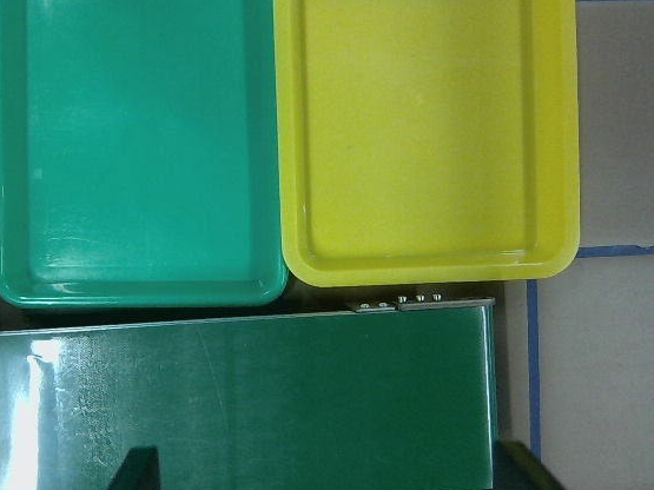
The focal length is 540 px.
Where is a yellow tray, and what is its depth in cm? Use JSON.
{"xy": [427, 91], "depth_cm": 50.4}
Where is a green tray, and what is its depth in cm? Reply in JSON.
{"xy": [136, 191], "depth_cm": 49.3}
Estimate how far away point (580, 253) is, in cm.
51.6
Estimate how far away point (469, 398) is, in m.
0.444
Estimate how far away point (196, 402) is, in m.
0.433
